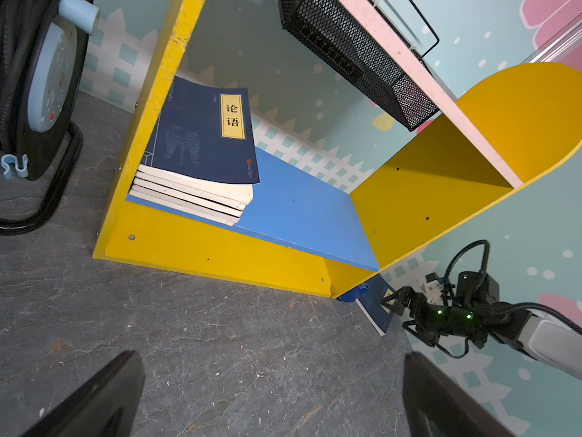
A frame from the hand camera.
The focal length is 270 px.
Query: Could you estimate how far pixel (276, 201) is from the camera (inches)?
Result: I'd say 18.1 in.
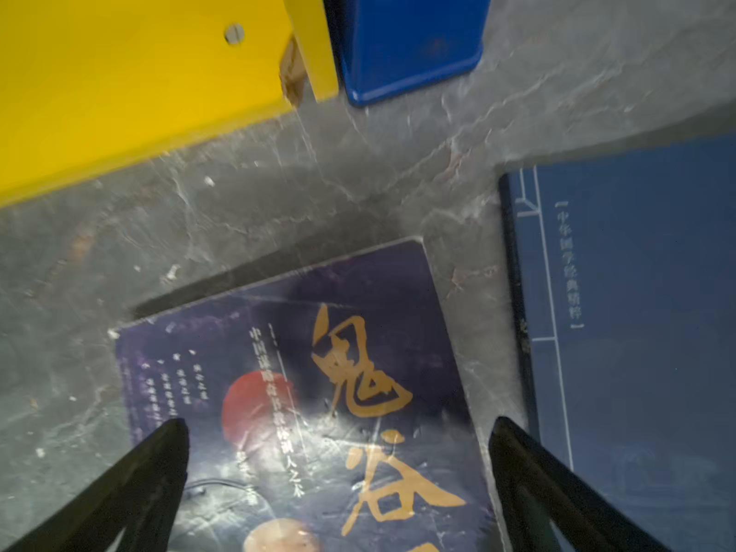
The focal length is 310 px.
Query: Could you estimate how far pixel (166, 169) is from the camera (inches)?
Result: I'd say 6.0 in.
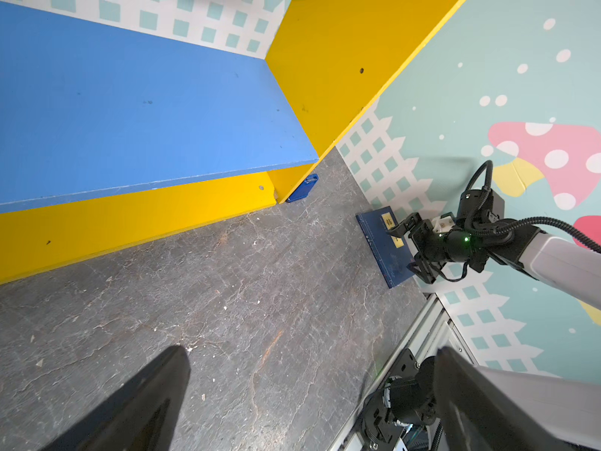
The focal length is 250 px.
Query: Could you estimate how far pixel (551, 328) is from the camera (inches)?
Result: I'd say 20.5 in.
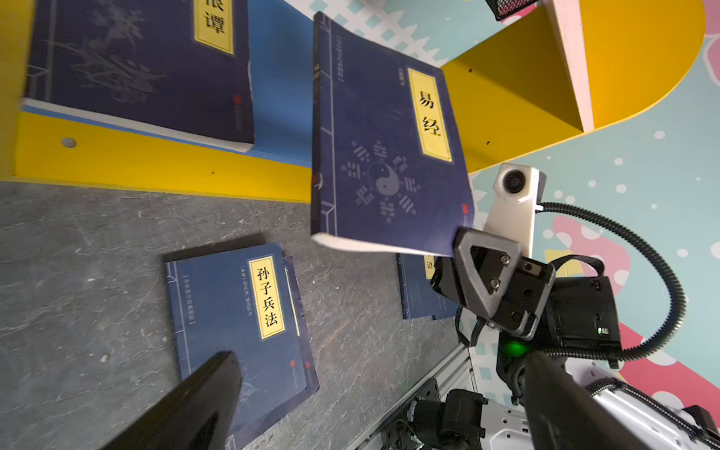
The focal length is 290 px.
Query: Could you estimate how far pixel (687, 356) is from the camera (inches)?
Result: I'd say 21.0 in.
